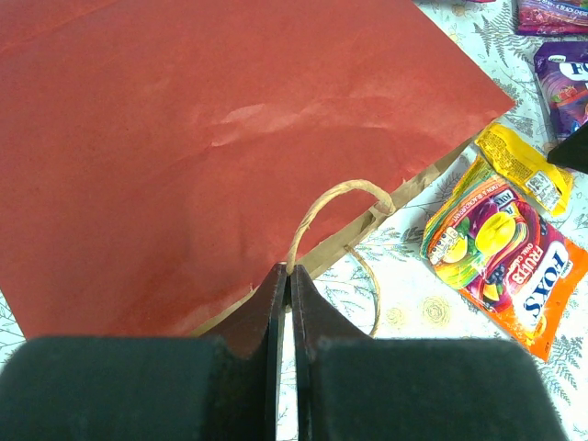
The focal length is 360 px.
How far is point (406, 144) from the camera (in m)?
0.219
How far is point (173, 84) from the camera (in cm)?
21.3
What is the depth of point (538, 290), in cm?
35.1
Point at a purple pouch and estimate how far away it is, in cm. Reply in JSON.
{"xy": [560, 60], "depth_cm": 43.0}
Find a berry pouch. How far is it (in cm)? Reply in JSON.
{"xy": [489, 245], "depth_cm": 35.0}
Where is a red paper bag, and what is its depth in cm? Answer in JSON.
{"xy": [175, 130], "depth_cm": 20.3}
